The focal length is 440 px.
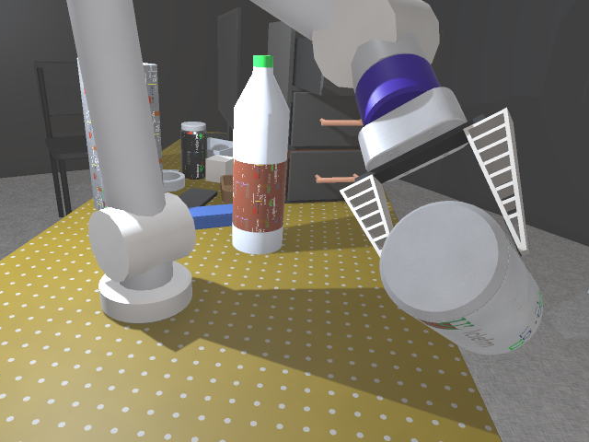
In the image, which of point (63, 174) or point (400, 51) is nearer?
point (400, 51)

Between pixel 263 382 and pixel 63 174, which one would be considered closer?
pixel 263 382

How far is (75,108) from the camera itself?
2327mm

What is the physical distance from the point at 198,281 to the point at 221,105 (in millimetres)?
1115

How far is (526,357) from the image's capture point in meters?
1.586

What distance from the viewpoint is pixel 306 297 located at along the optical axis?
2.017 ft

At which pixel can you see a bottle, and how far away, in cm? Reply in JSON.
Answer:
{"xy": [259, 162], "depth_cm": 67.1}

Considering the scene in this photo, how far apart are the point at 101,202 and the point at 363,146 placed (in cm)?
64.5

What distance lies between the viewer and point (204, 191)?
993mm

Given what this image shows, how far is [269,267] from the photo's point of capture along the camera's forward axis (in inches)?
27.17

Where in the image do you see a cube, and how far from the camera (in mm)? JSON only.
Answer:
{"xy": [218, 168], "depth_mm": 1069}

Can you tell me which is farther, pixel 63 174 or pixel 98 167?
pixel 63 174

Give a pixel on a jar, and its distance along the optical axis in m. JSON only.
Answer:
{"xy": [193, 149], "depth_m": 1.062}

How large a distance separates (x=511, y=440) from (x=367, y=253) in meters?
0.871

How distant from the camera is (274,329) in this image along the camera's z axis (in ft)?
1.779

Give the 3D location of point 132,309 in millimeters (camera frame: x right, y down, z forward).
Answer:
(-196, 108, 519)

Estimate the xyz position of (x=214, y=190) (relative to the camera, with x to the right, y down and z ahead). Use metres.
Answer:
(-0.190, -0.073, 1.029)

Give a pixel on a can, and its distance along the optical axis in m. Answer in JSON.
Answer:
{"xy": [461, 277], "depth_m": 0.243}

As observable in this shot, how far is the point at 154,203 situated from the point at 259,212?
0.217 metres

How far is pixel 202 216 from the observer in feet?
2.638

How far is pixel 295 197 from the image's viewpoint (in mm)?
961
